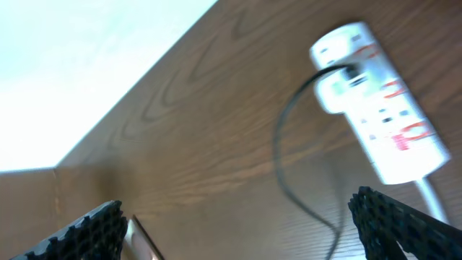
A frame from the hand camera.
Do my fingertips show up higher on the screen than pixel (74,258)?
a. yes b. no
a.
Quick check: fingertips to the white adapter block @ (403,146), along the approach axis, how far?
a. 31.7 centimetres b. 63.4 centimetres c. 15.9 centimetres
c.
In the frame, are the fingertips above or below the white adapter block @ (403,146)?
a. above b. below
b.
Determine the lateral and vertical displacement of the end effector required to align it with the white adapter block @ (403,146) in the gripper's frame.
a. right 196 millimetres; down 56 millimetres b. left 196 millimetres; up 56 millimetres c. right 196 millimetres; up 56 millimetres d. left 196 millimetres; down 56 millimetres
a.
